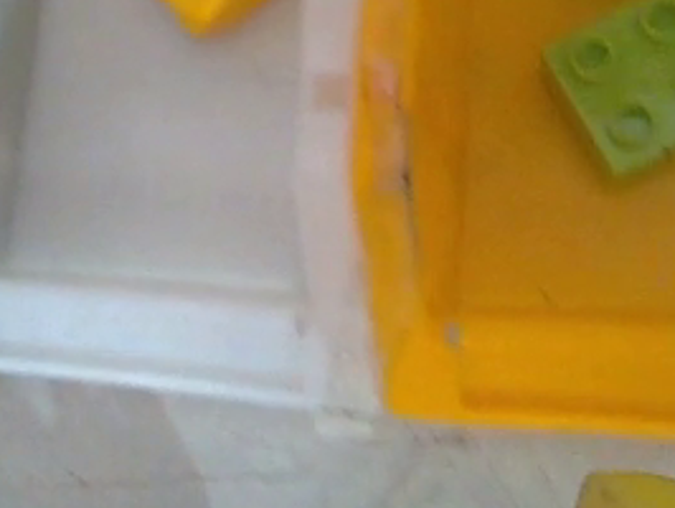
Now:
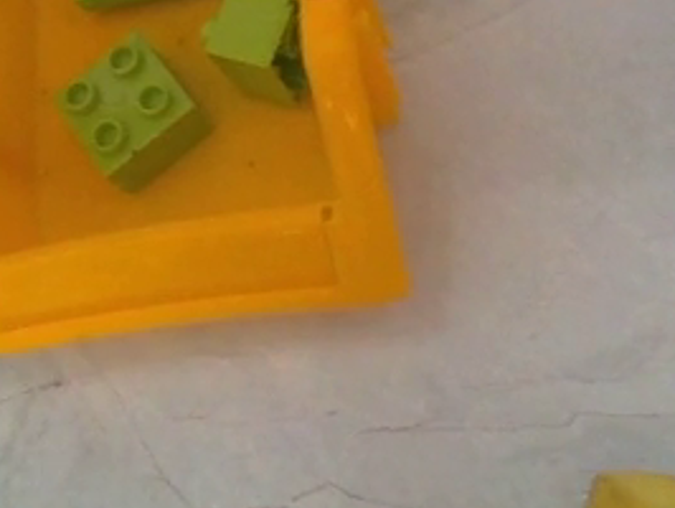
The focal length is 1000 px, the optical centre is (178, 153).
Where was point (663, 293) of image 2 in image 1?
out of view
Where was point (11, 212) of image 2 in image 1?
[456, 227]
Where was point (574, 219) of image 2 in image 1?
out of view
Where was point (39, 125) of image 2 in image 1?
[473, 102]
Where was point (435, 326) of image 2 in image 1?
out of view
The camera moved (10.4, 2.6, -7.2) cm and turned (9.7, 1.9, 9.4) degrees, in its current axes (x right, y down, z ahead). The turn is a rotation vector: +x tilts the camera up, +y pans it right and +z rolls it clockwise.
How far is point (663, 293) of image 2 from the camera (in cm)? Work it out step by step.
Match in image 1: out of view, so can't triangulate
Depth by eye ≈ 23.4 cm
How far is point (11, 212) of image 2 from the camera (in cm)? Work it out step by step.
Match in image 1: (456, 227)
Lens distortion: small
With the camera's turn undone = (456, 227) rotated by (-9.7, -1.9, -9.4) degrees = (449, 354)
Shift in x = 449 − 11 = 438 px
Pixels from centre = 449 − 178 = 271 px
Depth = (focal length × move right − pixels from centre × move ahead) ÷ shift = (1000 × 10.4 − 271 × (-7.2)) ÷ 438 = (10400 − (-1951.2)) ÷ 438 = 12351.2 ÷ 438 = 28.2 cm
